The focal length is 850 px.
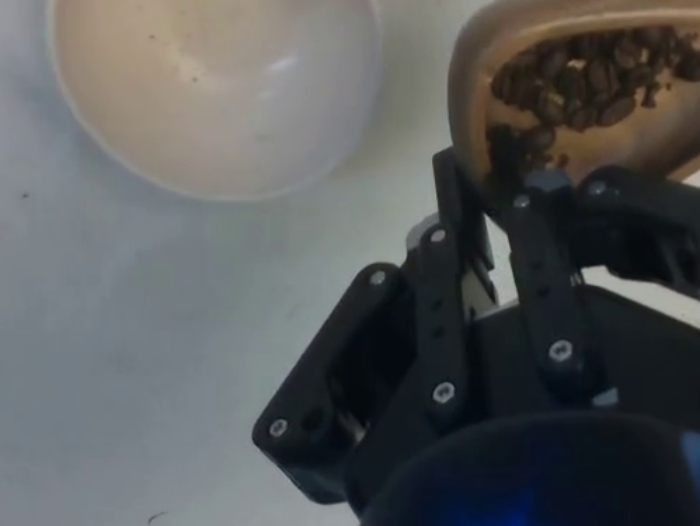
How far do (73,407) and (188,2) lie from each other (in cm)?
23.4

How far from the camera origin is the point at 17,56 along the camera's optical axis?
37.0 cm

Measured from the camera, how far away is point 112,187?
40.3cm

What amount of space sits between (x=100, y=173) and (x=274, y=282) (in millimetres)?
98

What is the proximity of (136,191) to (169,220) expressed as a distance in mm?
20

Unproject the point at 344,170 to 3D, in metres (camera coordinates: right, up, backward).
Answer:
(-0.003, 0.043, -0.403)

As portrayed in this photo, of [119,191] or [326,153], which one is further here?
[119,191]

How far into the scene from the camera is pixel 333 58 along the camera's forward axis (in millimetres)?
358

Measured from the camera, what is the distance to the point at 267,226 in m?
0.417

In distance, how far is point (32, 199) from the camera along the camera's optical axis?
1.329 ft

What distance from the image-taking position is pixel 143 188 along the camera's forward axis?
40.4 cm

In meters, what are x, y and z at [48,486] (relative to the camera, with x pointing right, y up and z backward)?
(-0.176, -0.131, -0.503)

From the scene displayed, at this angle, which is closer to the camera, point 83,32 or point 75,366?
point 83,32

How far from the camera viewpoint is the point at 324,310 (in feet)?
1.460

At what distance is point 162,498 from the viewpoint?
0.513 m

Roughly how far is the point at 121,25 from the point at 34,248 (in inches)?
5.00

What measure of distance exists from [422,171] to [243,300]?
0.376 feet

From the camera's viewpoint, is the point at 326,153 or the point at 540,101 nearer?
the point at 540,101

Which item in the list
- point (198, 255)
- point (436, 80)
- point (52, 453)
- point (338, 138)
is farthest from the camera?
point (52, 453)

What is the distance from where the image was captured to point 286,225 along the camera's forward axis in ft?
1.368

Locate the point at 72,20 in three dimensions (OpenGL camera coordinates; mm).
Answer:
(-100, 88, -319)

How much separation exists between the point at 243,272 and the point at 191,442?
120mm

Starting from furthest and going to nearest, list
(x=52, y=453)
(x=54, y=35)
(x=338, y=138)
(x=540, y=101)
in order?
(x=52, y=453) > (x=338, y=138) > (x=54, y=35) > (x=540, y=101)
